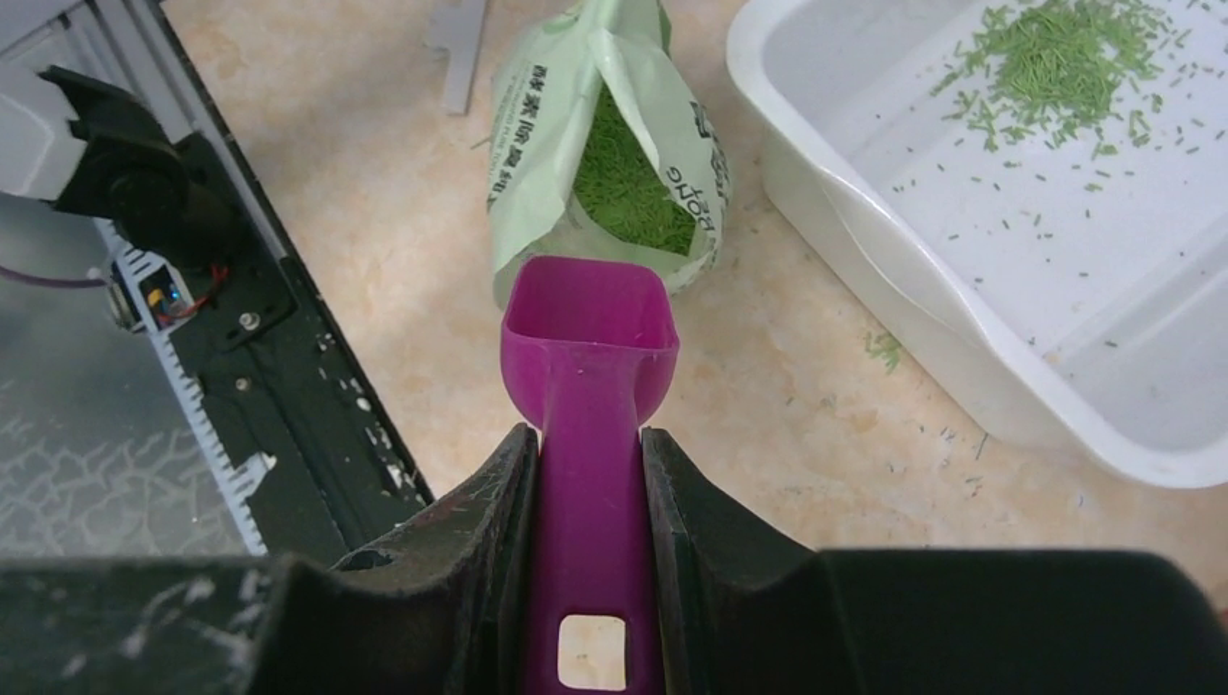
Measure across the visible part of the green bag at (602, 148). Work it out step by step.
Real size ≈ 11.3 cm
Edges: (492, 158), (717, 139)
Apparent size = √((717 - 492)² + (158 - 139)²) = 226 px
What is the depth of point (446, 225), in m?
0.498
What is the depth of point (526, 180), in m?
0.287
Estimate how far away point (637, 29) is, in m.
0.277
